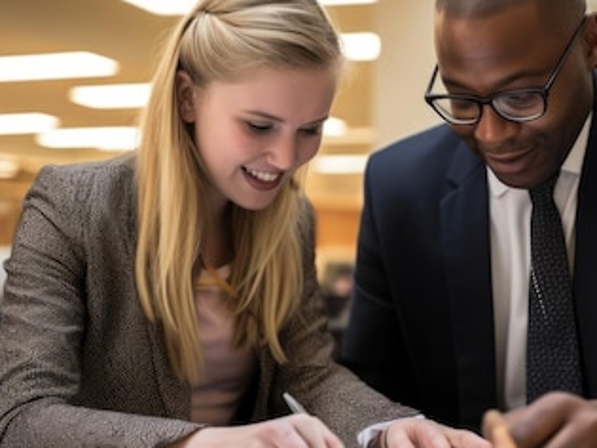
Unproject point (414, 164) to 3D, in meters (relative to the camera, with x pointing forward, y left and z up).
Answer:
(1.87, -0.20, 0.10)

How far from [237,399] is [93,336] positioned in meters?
0.31

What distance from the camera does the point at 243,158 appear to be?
1.67 m

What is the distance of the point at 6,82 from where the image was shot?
11.1m

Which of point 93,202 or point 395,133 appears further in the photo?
point 395,133

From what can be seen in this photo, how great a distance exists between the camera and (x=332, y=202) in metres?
22.0

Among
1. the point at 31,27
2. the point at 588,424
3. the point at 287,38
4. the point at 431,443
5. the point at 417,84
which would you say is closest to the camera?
the point at 588,424

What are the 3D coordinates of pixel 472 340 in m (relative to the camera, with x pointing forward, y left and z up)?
(1.70, -0.27, -0.18)

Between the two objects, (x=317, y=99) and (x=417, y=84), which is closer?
(x=317, y=99)

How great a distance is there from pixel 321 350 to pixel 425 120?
16.4 feet

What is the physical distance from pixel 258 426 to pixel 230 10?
0.71 metres

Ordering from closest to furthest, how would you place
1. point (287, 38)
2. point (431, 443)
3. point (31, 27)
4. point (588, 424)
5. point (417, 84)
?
point (588, 424) → point (431, 443) → point (287, 38) → point (417, 84) → point (31, 27)

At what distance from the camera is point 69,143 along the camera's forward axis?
53.4 feet

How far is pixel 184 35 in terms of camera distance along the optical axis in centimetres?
176

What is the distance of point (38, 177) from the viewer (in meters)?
1.61

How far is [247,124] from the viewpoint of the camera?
166 centimetres

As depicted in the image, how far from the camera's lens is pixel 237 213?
186 cm

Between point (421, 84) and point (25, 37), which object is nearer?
point (421, 84)

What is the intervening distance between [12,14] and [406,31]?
343cm

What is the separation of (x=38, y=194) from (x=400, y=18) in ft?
18.2

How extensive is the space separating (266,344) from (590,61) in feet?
2.21

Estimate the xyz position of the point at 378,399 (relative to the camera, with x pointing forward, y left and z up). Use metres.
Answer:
(1.66, -0.12, -0.27)

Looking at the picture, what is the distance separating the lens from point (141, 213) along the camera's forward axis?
1.65 m
